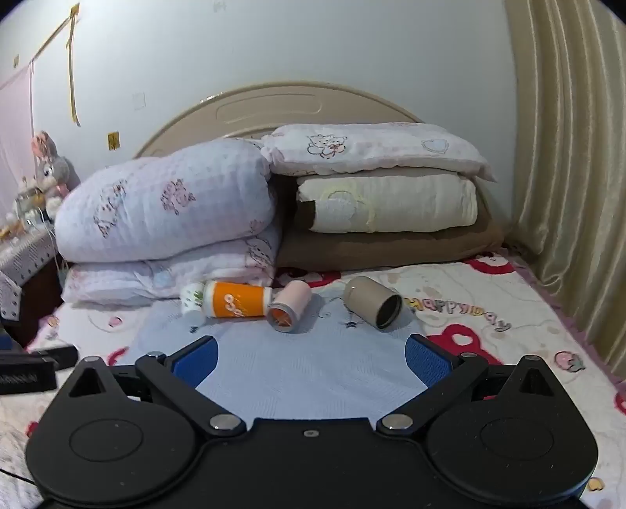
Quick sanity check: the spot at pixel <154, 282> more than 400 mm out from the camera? yes
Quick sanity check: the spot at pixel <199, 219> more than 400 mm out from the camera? yes
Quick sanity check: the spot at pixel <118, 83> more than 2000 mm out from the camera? no
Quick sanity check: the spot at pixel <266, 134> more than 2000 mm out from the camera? no
